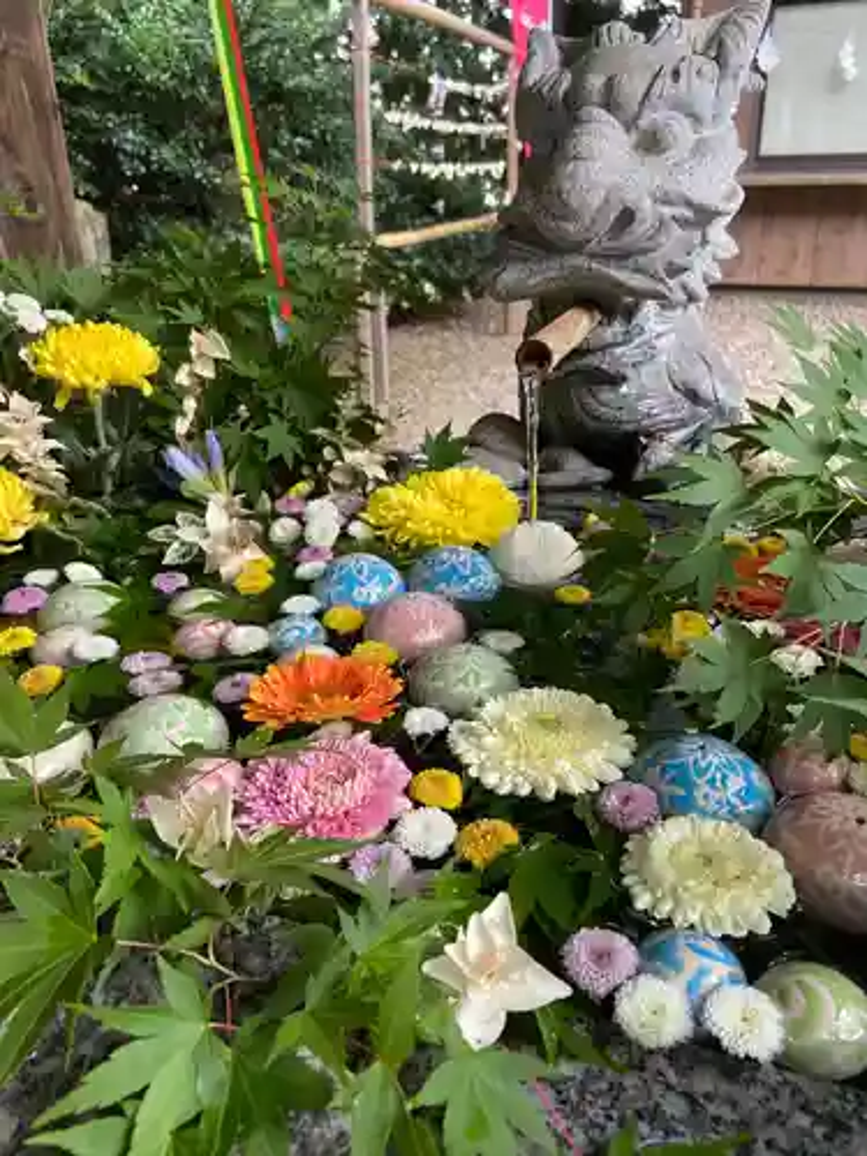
Q: What's the z-distance of the blue patterned ball at pixel (706, 780) from the camera?
A) 3662 mm B) 889 mm C) 1425 mm D) 2284 mm
A: B
Q: i need the depth for the green mossy ball at pixel (167, 727)
A) 205 mm B) 443 mm C) 2070 mm D) 958 mm
A: D
Q: Is it the pink patterned ball at pixel (417, 625) or the white chrysanthemum at pixel (544, 743) that's closer to the camera?
A) the pink patterned ball B) the white chrysanthemum
A: B
Q: How far back from the lens is point (630, 650)?
A) 229 mm B) 1063 mm C) 493 mm D) 106 mm
A: B
